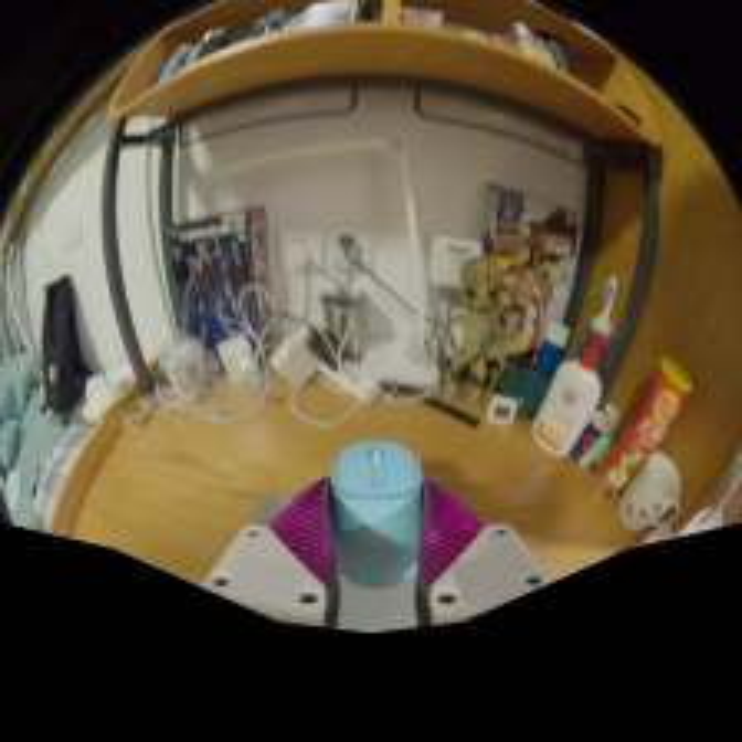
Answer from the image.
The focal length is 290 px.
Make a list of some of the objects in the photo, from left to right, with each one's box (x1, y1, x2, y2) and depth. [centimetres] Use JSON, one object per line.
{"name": "book", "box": [169, 209, 272, 351], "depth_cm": 44.5}
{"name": "white power adapter", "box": [219, 335, 255, 384], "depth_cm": 48.7}
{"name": "white power adapter", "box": [272, 325, 318, 388], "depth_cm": 46.7}
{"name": "wooden figurine", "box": [441, 255, 500, 407], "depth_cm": 47.3}
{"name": "book", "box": [487, 186, 576, 358], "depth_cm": 41.3}
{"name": "white pump bottle", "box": [533, 331, 606, 457], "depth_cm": 32.1}
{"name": "blue bottle", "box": [537, 321, 570, 378], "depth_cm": 46.7}

